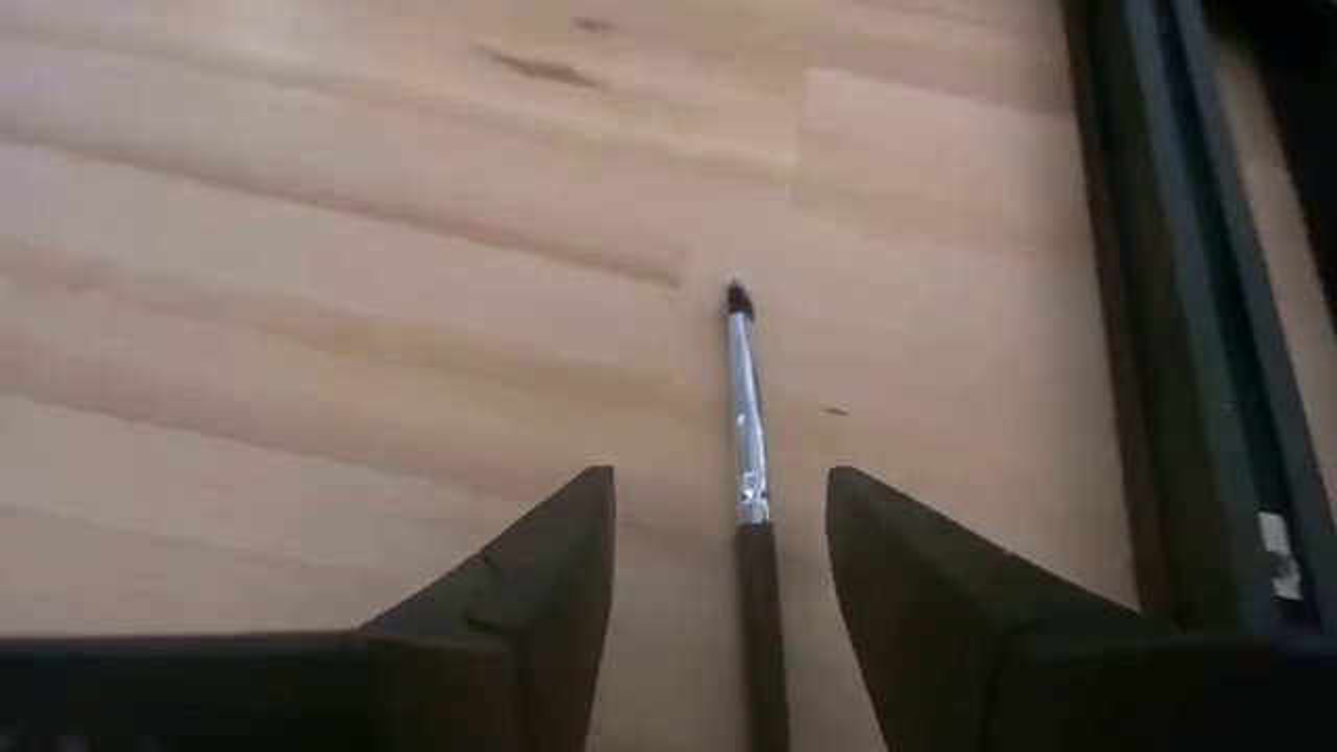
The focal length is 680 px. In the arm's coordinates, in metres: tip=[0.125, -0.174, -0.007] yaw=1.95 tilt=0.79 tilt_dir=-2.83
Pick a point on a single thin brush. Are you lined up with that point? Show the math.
Single thin brush: at (742, 471)
Spot straight below the gripper: (712, 524)
Offset right in the picture ≈ 0.006 m
Offset up in the picture ≈ 0.010 m
Picture right, in the arm's axes = (cos(yaw), sin(yaw)) = (cos(1.95), sin(1.95)) = (-0.370, 0.929)
Picture up, in the arm's axes = (-sin(yaw), cos(yaw)) = (-0.929, -0.370)
Move = offset right × picture right + offset up × picture up = 0.006 × (-0.370, 0.929) + 0.010 × (-0.929, -0.370) = (-0.012, 0.002) m
Goal = tip + move = (0.125, -0.174) + (-0.012, 0.002) = (0.113, -0.172) m
Distance to move = √((-0.012)² + 0.002²) = 0.012 m
Lined up (within 0.02 m)? 0.012 < 0.02, so yes
